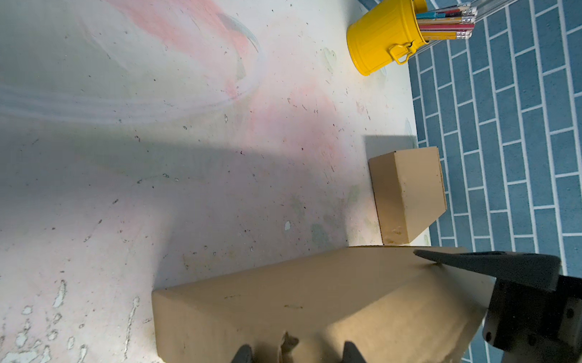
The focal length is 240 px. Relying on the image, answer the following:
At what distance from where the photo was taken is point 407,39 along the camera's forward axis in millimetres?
439

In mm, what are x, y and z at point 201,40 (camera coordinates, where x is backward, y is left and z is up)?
(-275, 93, 135)

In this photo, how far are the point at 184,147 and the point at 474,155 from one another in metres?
0.748

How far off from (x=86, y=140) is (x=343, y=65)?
16.34 inches

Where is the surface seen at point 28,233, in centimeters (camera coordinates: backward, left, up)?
(-15.7, 17.1, -3.2)

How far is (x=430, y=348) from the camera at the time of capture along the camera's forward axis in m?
0.127

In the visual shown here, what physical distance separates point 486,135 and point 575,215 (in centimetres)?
25.0

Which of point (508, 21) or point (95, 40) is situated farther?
point (508, 21)

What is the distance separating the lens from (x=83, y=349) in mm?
160

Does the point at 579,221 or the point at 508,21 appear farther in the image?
the point at 508,21

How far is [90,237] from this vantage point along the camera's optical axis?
177mm

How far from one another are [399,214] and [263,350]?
0.420 m

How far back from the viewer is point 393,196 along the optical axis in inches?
17.70

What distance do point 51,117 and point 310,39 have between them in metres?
0.350

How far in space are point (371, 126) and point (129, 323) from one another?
492mm

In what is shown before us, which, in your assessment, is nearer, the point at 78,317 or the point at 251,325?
the point at 251,325

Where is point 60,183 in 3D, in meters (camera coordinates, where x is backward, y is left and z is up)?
(-0.174, 0.162, -0.002)

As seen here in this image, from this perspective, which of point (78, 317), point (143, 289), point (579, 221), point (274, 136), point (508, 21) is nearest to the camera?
point (78, 317)

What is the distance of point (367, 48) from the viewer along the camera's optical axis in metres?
0.477

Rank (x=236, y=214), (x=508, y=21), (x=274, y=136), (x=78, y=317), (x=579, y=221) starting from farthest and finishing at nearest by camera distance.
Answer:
(x=508, y=21), (x=579, y=221), (x=274, y=136), (x=236, y=214), (x=78, y=317)

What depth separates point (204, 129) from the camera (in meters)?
0.257

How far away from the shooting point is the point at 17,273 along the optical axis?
0.149m

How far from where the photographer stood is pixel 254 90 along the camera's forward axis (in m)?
0.312
